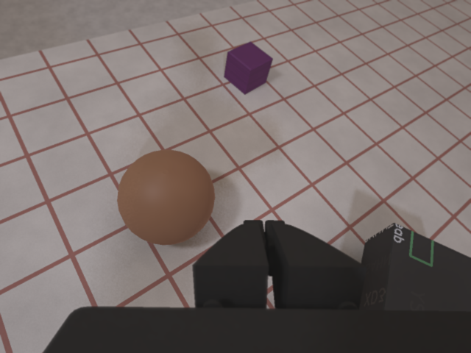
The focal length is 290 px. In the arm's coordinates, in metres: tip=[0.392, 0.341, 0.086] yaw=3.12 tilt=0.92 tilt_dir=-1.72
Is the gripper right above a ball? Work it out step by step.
Ball: at (165, 197)
Spot straight below the gripper: (230, 283)
Error right in the picture: about -0.049 m
Error up in the picture: about 0.034 m
Picture right, in the arm's axes = (cos(yaw), sin(yaw)) = (cos(3.12), sin(3.12)) = (-1.000, 0.022)
Picture up, in the arm's axes = (-sin(yaw), cos(yaw)) = (-0.022, -1.000)
Move = error right * picture right + error up * picture up = -0.049 * (-1.000, 0.022) + 0.034 * (-0.022, -1.000) = (0.048, -0.035) m
Goal = tip + move = (0.392, 0.341) + (0.048, -0.035) = (0.440, 0.306) m
Length of the move = sqrt(0.048^2 + (-0.035)^2) = 0.059 m
Lined up (within 0.02 m)? 0.059 >= 0.02, so no
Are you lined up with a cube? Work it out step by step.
Cube: at (247, 67)
Spot straight below the gripper: (230, 283)
Error right in the picture: about 0.008 m
Error up in the picture: about 0.202 m
Picture right, in the arm's axes = (cos(yaw), sin(yaw)) = (cos(3.12), sin(3.12)) = (-1.000, 0.022)
Picture up, in the arm's axes = (-sin(yaw), cos(yaw)) = (-0.022, -1.000)
Move = error right * picture right + error up * picture up = 0.008 * (-1.000, 0.022) + 0.202 * (-0.022, -1.000) = (-0.012, -0.202) m
Goal = tip + move = (0.392, 0.341) + (-0.012, -0.202) = (0.380, 0.139) m
Length of the move = sqrt((-0.012)^2 + (-0.202)^2) = 0.202 m
Lined up (within 0.02 m)? 0.202 >= 0.02, so no
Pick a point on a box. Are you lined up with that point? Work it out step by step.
Box: at (413, 273)
Spot straight below the gripper: (230, 283)
Error right in the picture: about 0.118 m
Error up in the picture: about 0.003 m
Picture right, in the arm's axes = (cos(yaw), sin(yaw)) = (cos(3.12), sin(3.12)) = (-1.000, 0.022)
Picture up, in the arm's axes = (-sin(yaw), cos(yaw)) = (-0.022, -1.000)
Move = error right * picture right + error up * picture up = 0.118 * (-1.000, 0.022) + 0.003 * (-0.022, -1.000) = (-0.118, 0.000) m
Goal = tip + move = (0.392, 0.341) + (-0.118, 0.000) = (0.274, 0.341) m
Length of the move = sqrt((-0.118)^2 + 0.000^2) = 0.118 m
Lined up (within 0.02 m)? 0.118 >= 0.02, so no
